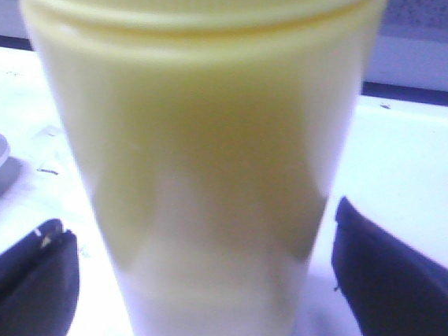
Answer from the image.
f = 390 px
What distance is the bottle from the camera at?
A) 4 cm B) 9 cm C) 12 cm D) 6 cm
B)
Compute the up-down displacement of the bottle from the gripper's pointing axis in the end effector's frame.
A) up: 5 cm B) down: 5 cm
A)
